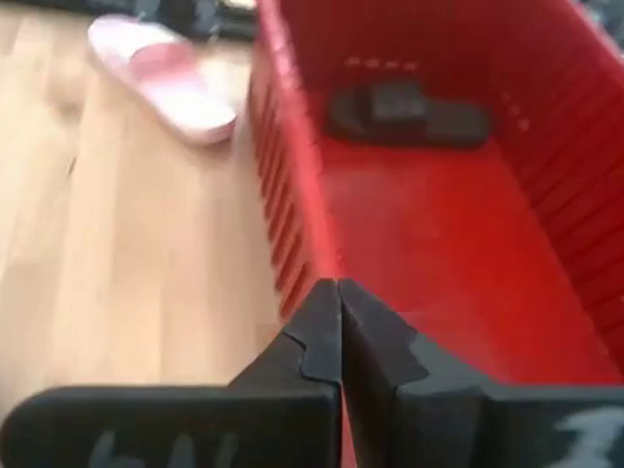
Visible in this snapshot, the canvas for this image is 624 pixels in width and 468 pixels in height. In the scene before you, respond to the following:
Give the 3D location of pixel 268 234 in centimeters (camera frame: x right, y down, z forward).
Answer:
(-5.1, 0.1, 49.0)

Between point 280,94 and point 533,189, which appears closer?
point 280,94

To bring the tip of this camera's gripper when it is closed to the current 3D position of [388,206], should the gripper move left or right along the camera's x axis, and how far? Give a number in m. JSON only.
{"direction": "right", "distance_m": 0.094}

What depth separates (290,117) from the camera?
330 mm

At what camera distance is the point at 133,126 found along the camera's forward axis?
0.532 m

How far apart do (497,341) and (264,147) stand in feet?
1.170

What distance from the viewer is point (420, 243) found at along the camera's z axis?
0.549 meters

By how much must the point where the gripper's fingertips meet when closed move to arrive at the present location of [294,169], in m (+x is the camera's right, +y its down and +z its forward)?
(-0.021, -0.066, 0.202)

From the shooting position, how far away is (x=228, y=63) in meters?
0.661

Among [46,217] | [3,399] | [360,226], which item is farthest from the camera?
[360,226]

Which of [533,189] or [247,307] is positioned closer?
[247,307]

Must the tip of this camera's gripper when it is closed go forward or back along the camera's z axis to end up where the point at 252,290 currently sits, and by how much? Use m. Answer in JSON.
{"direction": "forward", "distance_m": 0.353}

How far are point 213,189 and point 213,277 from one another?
12.1 centimetres

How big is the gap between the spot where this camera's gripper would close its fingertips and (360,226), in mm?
434

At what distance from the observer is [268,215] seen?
0.492 metres

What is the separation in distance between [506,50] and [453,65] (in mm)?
78

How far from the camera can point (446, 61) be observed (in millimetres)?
660

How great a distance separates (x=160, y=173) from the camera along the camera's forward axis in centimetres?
50.7

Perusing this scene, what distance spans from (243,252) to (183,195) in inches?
4.02

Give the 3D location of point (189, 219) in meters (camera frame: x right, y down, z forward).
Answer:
(-0.143, -0.017, 0.485)

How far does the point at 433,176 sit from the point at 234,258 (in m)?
0.321

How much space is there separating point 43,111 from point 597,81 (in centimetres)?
68.2

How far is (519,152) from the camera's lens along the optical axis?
0.639 m

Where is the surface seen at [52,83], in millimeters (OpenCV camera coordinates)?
(-335, -194, 529)

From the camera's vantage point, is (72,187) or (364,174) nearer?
(72,187)

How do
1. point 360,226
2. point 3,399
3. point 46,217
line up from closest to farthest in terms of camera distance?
1. point 3,399
2. point 46,217
3. point 360,226

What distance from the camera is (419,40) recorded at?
621 millimetres
